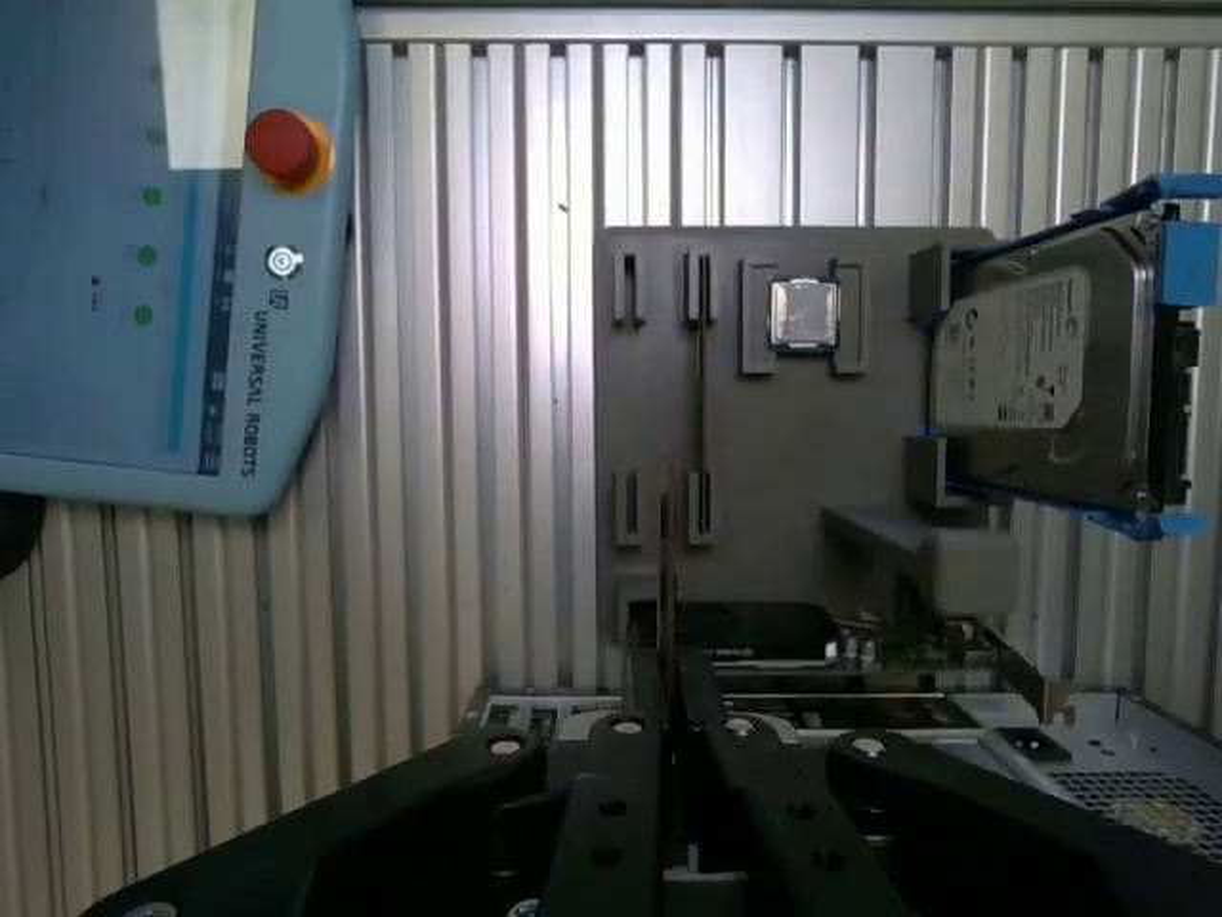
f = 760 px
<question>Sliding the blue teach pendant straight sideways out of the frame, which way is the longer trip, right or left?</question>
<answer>right</answer>
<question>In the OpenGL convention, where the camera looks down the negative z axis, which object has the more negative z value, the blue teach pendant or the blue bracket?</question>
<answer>the blue teach pendant</answer>
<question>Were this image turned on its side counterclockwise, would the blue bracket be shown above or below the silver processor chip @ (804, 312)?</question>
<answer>above</answer>
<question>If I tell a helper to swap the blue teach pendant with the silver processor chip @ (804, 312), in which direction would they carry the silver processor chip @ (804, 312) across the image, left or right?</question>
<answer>left</answer>
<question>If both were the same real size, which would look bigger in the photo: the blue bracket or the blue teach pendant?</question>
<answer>the blue bracket</answer>
